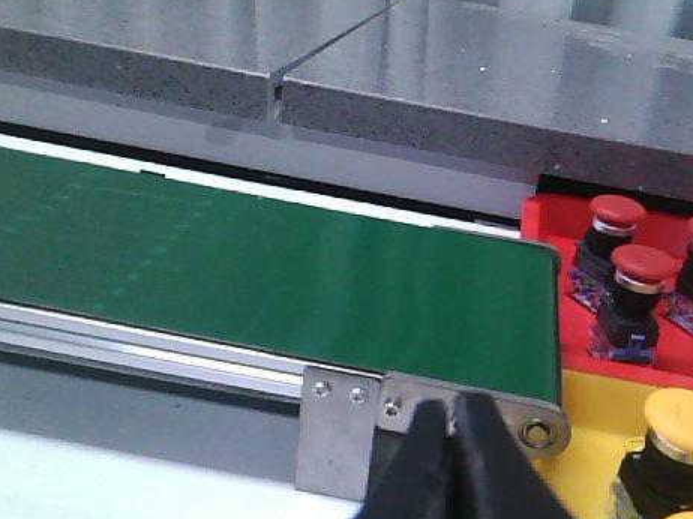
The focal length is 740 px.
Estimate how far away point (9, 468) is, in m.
0.323
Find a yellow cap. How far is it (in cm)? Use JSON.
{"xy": [686, 419], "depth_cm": 30.3}
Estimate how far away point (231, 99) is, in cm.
59.6
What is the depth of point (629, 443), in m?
0.388
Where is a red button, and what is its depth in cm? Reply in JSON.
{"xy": [645, 263], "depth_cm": 42.0}
